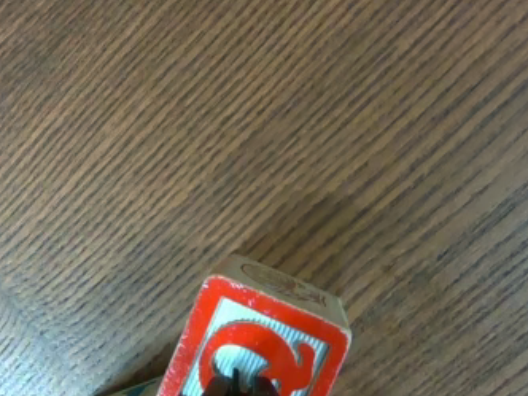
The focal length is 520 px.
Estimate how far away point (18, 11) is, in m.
0.13
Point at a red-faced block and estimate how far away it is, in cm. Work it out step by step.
Location: (266, 330)
Edges: (187, 326), (330, 387)
Span in the image = sqrt((330 - 187)^2 + (387 - 326)^2) = 155 px
Actual span ≈ 2.9 cm
Depth = focal length * actual span / span in the image = 520 * 2.9 / 155 = 9.7 cm
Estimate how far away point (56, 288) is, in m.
0.13
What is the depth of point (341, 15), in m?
0.12
